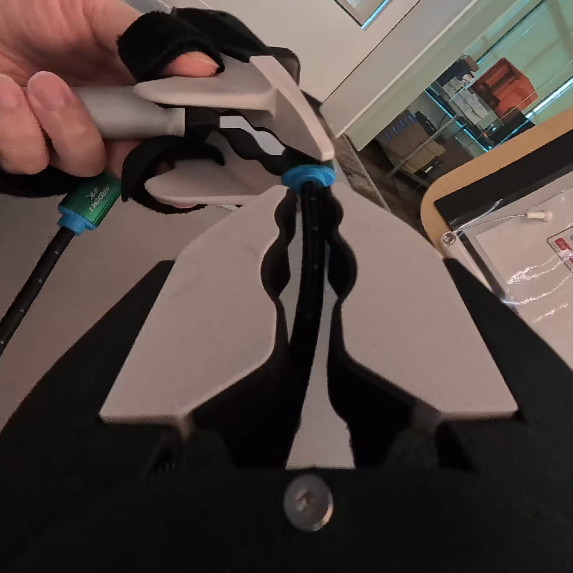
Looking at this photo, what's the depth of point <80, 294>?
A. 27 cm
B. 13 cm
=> A
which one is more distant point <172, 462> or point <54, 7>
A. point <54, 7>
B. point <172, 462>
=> A
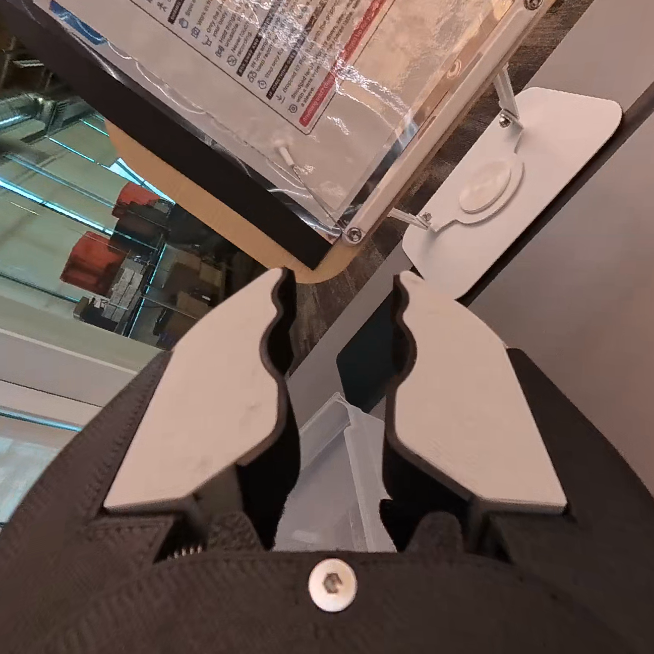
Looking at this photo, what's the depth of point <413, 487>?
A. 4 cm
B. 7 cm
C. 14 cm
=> B
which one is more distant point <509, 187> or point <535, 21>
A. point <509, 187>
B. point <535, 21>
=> A
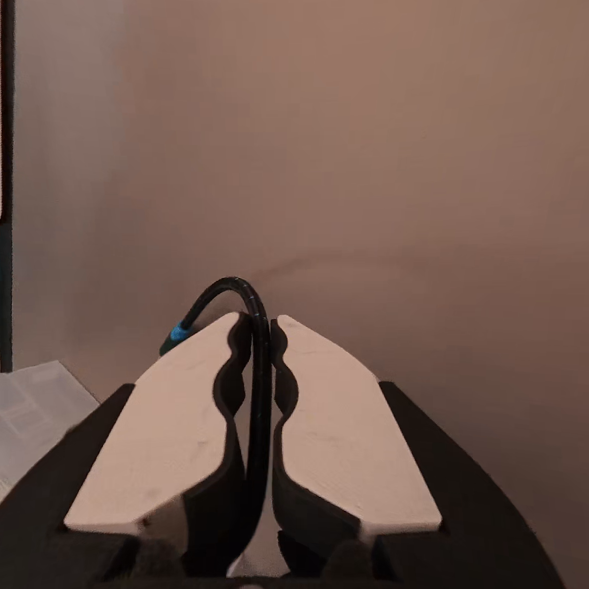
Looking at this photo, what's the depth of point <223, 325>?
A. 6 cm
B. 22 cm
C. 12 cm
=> C
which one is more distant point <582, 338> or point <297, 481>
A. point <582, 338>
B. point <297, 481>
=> A
